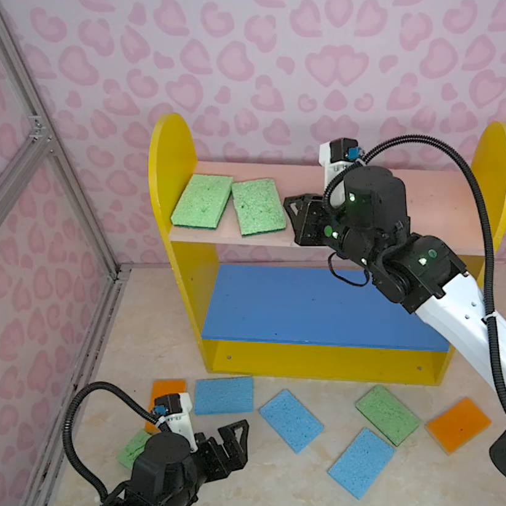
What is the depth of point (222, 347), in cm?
105.2
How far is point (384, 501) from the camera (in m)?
0.85
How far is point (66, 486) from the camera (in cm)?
87.3
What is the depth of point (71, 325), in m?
1.09
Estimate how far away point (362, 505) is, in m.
0.84
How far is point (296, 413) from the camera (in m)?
0.95
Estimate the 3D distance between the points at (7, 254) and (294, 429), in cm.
64.4
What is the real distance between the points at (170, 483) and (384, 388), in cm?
52.4
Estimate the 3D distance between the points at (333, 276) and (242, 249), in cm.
62.9
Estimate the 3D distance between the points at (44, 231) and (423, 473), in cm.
92.3
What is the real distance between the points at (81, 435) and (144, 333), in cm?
26.3
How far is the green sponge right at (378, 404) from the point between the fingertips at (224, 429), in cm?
33.2
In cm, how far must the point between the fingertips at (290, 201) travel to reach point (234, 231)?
9.8
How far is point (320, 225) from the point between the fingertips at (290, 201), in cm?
11.1
